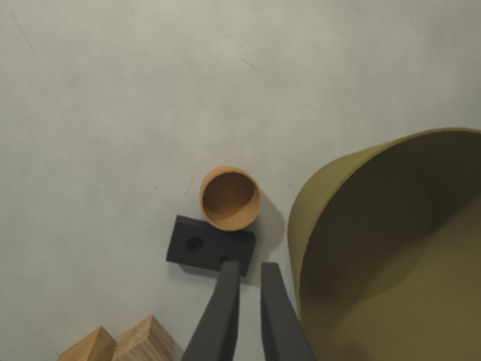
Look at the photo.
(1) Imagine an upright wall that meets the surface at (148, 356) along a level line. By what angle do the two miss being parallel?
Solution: 90°.
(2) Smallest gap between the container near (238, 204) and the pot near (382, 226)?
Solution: 30 mm.
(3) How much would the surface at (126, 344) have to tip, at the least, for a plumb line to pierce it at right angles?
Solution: 90°.
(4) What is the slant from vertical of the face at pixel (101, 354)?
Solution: 0°.
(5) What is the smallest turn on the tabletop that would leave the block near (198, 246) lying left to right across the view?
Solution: 16°.
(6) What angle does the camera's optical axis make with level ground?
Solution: 77°.
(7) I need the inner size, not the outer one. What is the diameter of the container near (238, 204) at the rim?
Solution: 46 mm.
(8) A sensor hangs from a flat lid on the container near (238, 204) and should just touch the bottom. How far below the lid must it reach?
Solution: 33 mm.
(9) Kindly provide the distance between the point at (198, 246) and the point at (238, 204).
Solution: 52 mm.
